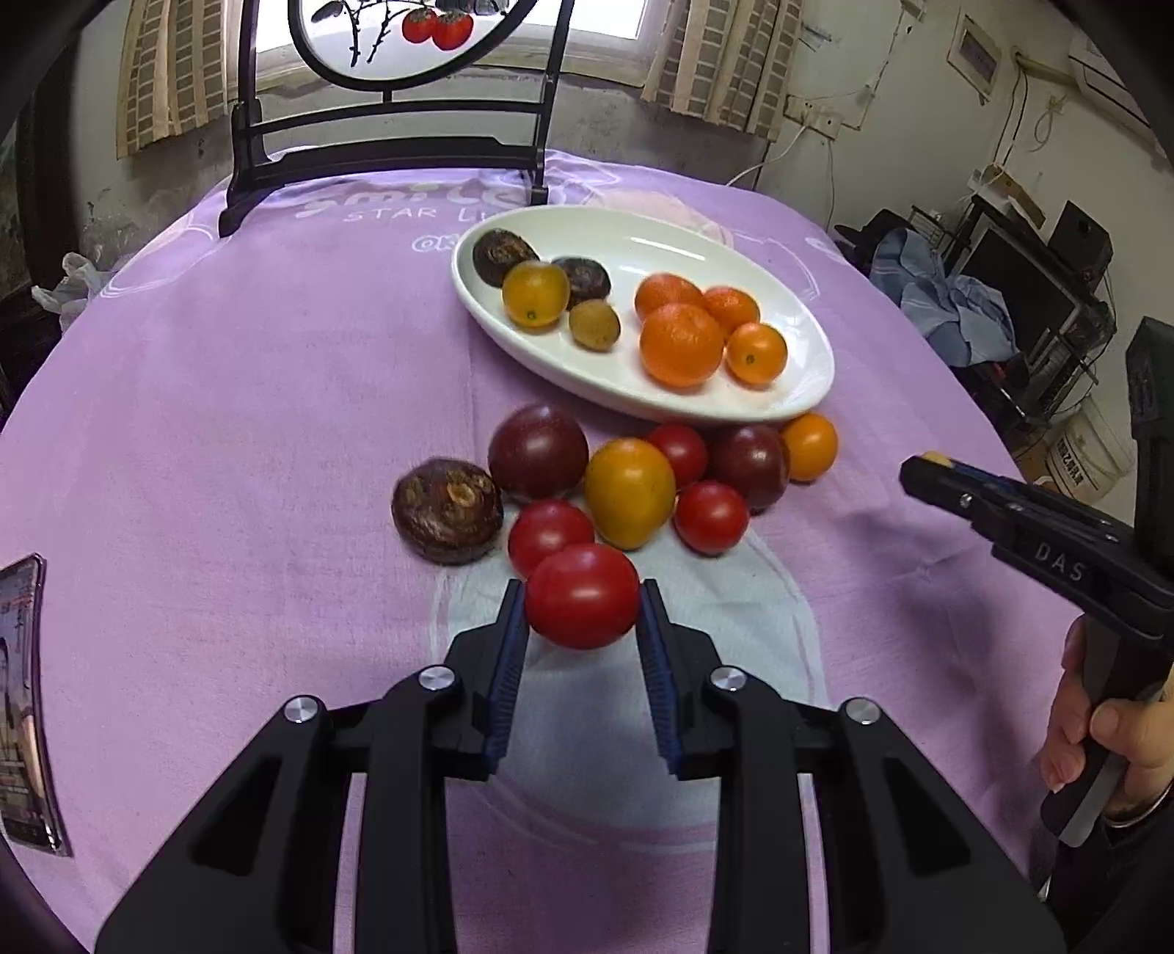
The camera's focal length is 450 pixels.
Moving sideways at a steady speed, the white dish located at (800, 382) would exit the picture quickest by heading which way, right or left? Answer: right
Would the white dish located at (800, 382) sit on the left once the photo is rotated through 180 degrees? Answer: yes
